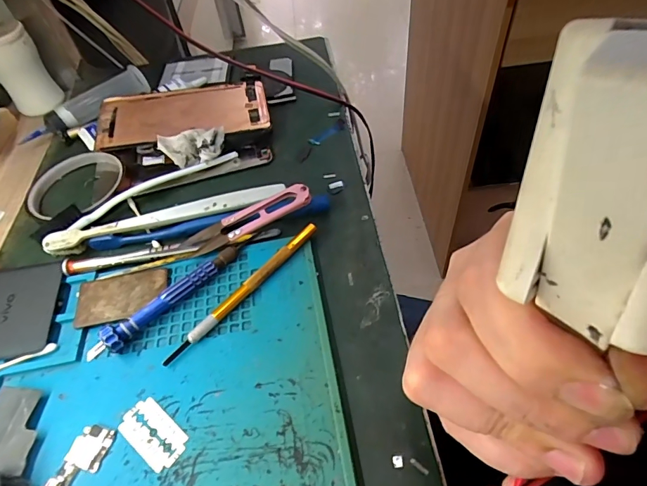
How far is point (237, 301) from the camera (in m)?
0.274
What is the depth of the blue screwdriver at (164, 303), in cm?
27.2
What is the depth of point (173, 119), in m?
0.393
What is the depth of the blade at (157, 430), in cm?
22.7
